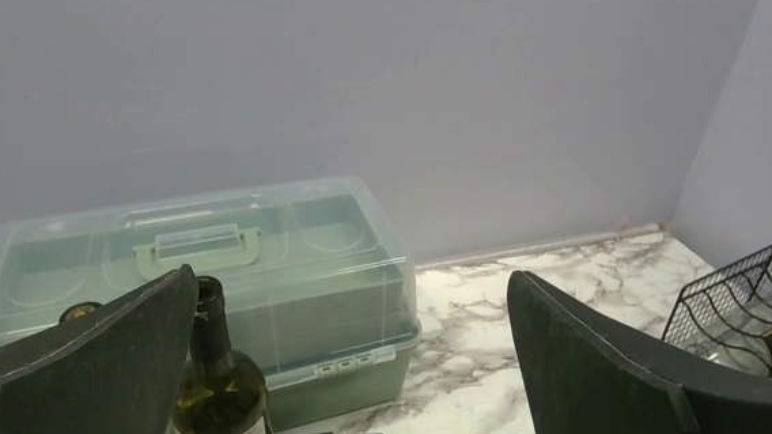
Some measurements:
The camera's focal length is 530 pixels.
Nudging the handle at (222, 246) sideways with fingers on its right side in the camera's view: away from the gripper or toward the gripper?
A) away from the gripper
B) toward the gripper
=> A) away from the gripper
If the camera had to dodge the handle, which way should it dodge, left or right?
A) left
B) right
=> B) right
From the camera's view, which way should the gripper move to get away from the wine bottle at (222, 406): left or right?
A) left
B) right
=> B) right
